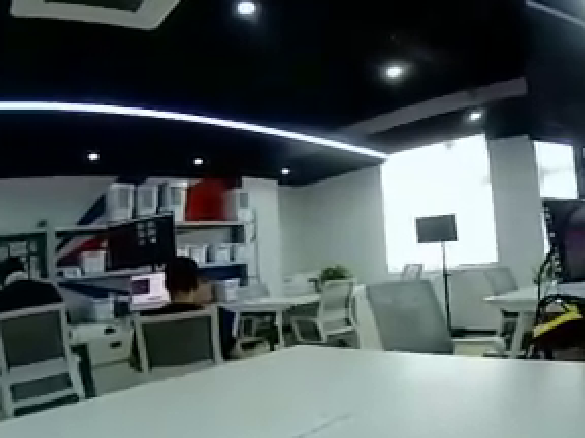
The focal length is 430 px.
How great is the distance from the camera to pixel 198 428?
26.02 inches

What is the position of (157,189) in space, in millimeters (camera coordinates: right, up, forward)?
(-1670, 409, 5101)

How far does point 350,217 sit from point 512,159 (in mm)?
2547

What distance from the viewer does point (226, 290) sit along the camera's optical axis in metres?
5.461

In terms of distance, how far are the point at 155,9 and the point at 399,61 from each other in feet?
7.795

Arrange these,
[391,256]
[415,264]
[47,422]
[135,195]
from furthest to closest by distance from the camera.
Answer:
[391,256] > [135,195] > [415,264] > [47,422]

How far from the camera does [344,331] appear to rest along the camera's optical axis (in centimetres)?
386.9

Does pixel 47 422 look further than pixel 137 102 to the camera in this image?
No

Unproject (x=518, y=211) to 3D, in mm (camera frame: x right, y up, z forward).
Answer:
(2699, 166, 4670)

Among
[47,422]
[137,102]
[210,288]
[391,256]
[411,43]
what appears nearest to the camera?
[47,422]

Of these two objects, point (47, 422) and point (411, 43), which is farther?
point (411, 43)

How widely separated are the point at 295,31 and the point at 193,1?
0.883 meters

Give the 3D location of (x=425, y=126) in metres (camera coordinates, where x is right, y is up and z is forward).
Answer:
(1.646, 1.236, 5.273)

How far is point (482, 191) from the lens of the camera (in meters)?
5.066

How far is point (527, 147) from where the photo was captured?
15.368ft

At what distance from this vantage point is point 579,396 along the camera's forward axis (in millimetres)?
540

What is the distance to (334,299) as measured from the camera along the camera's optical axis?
3.879m

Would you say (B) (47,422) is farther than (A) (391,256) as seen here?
No

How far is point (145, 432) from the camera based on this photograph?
0.659 m

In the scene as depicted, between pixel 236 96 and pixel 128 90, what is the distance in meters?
1.111

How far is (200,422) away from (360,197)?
5795mm

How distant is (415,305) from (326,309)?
1.777m

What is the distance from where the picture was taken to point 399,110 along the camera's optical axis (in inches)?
188.34
